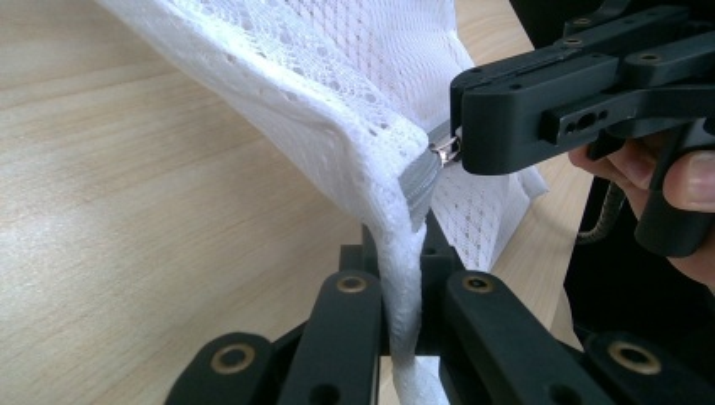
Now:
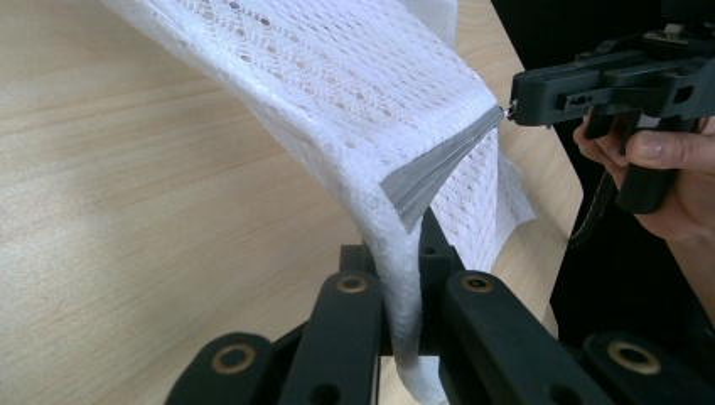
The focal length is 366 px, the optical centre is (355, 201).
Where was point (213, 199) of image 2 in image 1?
[196, 189]
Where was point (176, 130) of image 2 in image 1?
[150, 114]
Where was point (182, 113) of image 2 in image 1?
[157, 94]
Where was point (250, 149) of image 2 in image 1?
[236, 132]
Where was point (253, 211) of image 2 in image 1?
[243, 201]
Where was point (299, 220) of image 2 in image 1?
[294, 208]
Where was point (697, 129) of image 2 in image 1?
out of view
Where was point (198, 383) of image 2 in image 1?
on the gripper
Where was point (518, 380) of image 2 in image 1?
on the gripper
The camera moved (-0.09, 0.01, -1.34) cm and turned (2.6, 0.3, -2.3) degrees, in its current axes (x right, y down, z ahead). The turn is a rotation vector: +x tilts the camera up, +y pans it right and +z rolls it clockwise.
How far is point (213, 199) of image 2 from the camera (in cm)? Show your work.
Same point in image 1: (196, 189)
Lens distortion: small
With the camera's turn undone = (196, 189) rotated by (-2.6, -0.3, 2.3) degrees = (194, 199)
Disparity in x = 194 - 213 = -19 px
Pixels from centre = 194 - 355 = -161 px
Depth = (focal length × move right - pixels from centre × move ahead) / disparity = (366 × (-0.09) - (-161) × (-1.34)) / (-19) = (-32.94 - 215.74) / (-19) = -248.68 / (-19) = 13.1 cm
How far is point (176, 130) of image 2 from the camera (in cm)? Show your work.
Same point in image 1: (150, 114)
Lens distortion: small
With the camera's turn undone = (150, 114) rotated by (-2.6, -0.3, 2.3) degrees = (153, 123)
Disparity in x = 153 - 176 = -23 px
Pixels from centre = 153 - 355 = -202 px
Depth = (focal length × move right - pixels from centre × move ahead) / disparity = (366 × (-0.09) - (-202) × (-1.34)) / (-23) = (-32.94 - 270.68) / (-23) = -303.62 / (-23) = 13.2 cm
